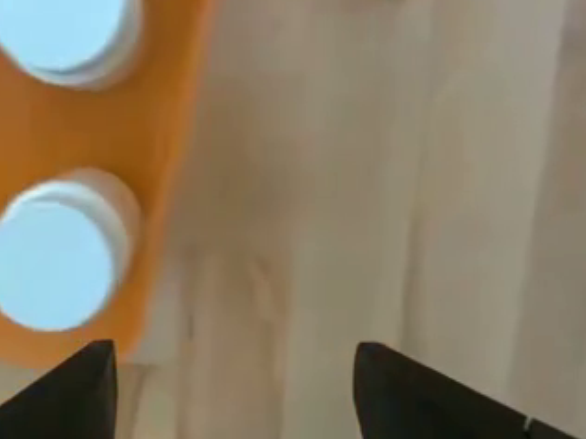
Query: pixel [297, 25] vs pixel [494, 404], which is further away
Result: pixel [297, 25]
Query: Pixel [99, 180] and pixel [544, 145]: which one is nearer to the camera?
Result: pixel [99, 180]
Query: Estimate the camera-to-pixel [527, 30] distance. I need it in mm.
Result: 262
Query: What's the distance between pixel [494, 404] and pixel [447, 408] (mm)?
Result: 7
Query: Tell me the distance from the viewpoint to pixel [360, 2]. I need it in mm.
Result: 250
